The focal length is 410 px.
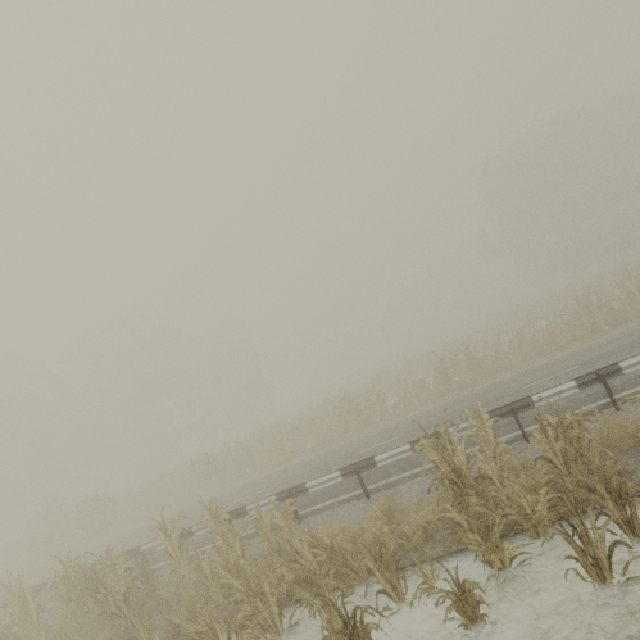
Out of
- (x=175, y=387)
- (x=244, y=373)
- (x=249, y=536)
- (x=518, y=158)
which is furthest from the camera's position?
(x=244, y=373)

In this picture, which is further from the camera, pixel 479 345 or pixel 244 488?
pixel 479 345

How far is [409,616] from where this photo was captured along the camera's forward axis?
604cm

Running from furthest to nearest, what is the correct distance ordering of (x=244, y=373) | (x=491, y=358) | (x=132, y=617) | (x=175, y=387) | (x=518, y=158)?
1. (x=244, y=373)
2. (x=175, y=387)
3. (x=518, y=158)
4. (x=491, y=358)
5. (x=132, y=617)

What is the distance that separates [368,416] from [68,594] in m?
15.6

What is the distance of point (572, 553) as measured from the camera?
5.82 meters

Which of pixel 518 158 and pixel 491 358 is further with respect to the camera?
pixel 518 158

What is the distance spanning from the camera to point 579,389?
9.18 m

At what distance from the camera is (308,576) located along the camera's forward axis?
660cm

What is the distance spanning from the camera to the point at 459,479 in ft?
20.9

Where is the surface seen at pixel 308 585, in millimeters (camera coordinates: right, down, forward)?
(-197, 4543, 6600)

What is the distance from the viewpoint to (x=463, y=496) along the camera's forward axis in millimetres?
6483

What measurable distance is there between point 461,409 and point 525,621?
8858mm

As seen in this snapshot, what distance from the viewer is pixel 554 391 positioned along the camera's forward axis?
926 cm

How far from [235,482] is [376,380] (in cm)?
1338

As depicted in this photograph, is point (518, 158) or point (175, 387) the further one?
point (175, 387)

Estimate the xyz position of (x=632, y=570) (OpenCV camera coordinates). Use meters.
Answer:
(4.30, 3.46, 5.30)

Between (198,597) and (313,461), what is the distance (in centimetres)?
866
